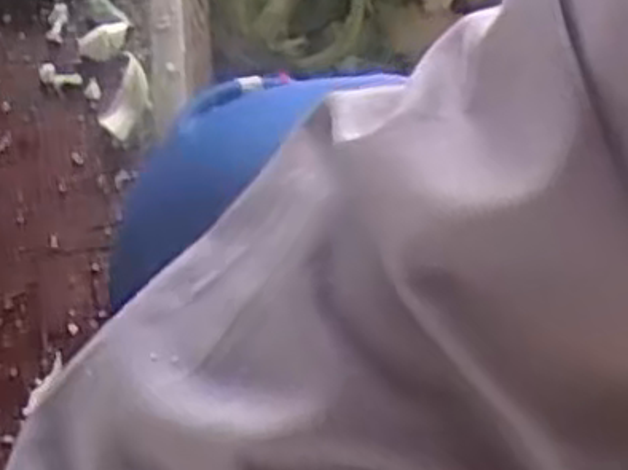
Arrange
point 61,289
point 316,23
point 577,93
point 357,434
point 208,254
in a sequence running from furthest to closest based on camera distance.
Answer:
1. point 316,23
2. point 61,289
3. point 208,254
4. point 357,434
5. point 577,93

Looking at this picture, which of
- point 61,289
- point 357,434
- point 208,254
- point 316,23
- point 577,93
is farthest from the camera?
point 316,23

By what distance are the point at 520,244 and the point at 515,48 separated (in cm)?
4.7

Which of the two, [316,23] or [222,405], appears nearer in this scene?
[222,405]

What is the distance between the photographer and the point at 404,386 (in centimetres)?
28.3

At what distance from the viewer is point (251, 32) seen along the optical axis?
807mm

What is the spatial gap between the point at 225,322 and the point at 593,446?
10.1cm

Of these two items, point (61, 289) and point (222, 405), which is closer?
point (222, 405)

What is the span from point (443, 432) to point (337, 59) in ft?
1.886

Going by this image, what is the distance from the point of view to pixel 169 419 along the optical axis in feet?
0.971

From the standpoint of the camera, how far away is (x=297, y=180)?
1.036ft

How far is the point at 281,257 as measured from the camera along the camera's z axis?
30.4 centimetres

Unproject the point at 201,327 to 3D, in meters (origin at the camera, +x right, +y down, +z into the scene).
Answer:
(-0.032, 0.026, 0.311)

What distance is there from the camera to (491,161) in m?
0.266

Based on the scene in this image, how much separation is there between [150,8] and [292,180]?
28.7 centimetres

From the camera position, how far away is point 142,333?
316 millimetres

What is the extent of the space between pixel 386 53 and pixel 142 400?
0.584 metres

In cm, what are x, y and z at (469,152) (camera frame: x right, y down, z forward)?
(3.7, -2.0, 27.2)

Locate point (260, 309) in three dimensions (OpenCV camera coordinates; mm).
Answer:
(-14, 20, 299)

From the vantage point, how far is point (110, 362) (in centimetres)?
31.4

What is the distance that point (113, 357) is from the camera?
0.314 metres

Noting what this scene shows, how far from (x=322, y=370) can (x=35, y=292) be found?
0.235m

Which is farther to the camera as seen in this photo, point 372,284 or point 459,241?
point 372,284
